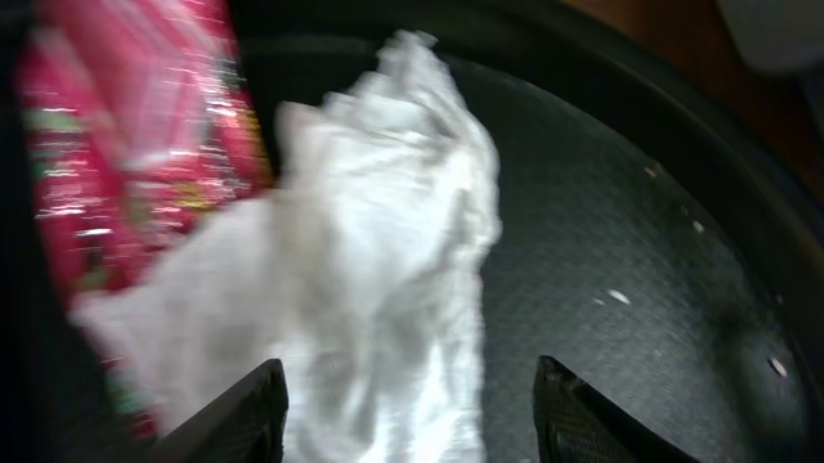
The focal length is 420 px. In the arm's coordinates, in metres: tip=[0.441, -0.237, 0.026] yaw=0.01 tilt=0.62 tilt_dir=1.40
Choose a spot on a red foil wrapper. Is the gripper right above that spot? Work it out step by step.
Red foil wrapper: at (130, 154)
Where the gripper would land: (398, 364)
Error right in the picture ≈ -0.068 m
Error up in the picture ≈ 0.053 m
Picture right, in the arm's axes = (cos(yaw), sin(yaw)) = (cos(0.01), sin(0.01)) = (1.000, 0.010)
Picture up, in the arm's axes = (-sin(yaw), cos(yaw)) = (-0.010, 1.000)
Move = error right × picture right + error up × picture up = -0.068 × (1.000, 0.010) + 0.053 × (-0.010, 1.000) = (-0.069, 0.052) m
Goal = tip + move = (0.441, -0.237) + (-0.069, 0.052) = (0.372, -0.185) m
Distance to move = √((-0.069)² + 0.052²) = 0.086 m
Lined up (within 0.02 m)? 0.086 ≥ 0.02, so no
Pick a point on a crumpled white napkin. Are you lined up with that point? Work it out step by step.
Crumpled white napkin: at (375, 259)
Where the gripper would land: (398, 364)
Error right in the picture ≈ -0.008 m
Error up in the picture ≈ 0.029 m
Picture right, in the arm's axes = (cos(yaw), sin(yaw)) = (cos(0.01), sin(0.01)) = (1.000, 0.010)
Picture up, in the arm's axes = (-sin(yaw), cos(yaw)) = (-0.010, 1.000)
Move = error right × picture right + error up × picture up = -0.008 × (1.000, 0.010) + 0.029 × (-0.010, 1.000) = (-0.008, 0.029) m
Goal = tip + move = (0.441, -0.237) + (-0.008, 0.029) = (0.433, -0.208) m
Distance to move = √((-0.008)² + 0.029²) = 0.030 m
Lined up (within 0.02 m)? 0.030 ≥ 0.02, so no
